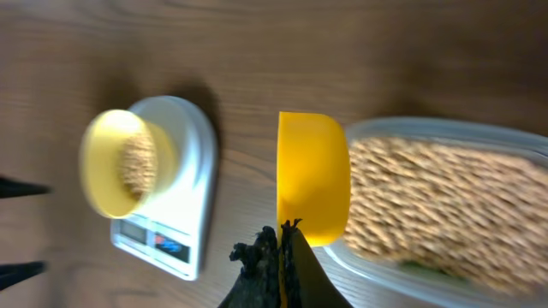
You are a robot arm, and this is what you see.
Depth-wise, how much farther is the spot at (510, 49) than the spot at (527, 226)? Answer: Approximately 4.8 centimetres.
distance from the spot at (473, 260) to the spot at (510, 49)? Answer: Approximately 17.5 centimetres.
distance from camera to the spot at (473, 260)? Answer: Approximately 19.5 centimetres.
